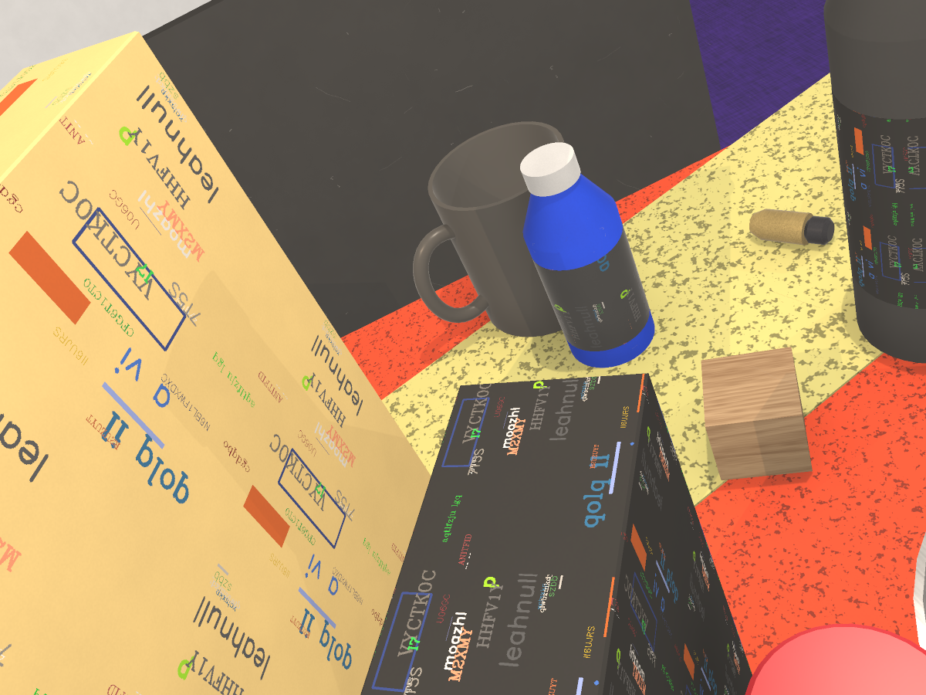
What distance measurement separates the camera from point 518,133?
0.569 meters

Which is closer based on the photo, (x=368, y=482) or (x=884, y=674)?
(x=884, y=674)

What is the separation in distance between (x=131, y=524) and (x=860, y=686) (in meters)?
0.211

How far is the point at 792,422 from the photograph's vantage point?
0.412 m

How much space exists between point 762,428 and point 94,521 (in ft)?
0.986

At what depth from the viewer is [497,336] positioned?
23.42 inches

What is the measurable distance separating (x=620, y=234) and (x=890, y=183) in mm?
143

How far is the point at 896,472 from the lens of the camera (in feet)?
1.378

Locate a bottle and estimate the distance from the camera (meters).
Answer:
(584, 260), 0.480 meters

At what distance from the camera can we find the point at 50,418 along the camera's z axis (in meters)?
0.238

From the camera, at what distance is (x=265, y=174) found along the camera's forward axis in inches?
36.74

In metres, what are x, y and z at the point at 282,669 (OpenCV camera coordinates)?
(-0.065, 0.116, 0.317)

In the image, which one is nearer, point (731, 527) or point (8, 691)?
point (8, 691)

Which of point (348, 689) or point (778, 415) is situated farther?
point (778, 415)

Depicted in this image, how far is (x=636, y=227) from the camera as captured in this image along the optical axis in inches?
24.44

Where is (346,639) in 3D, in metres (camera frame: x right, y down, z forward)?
(-0.048, 0.119, 0.357)

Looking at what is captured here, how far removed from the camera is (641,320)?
52.3 centimetres

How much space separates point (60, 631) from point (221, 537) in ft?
0.223
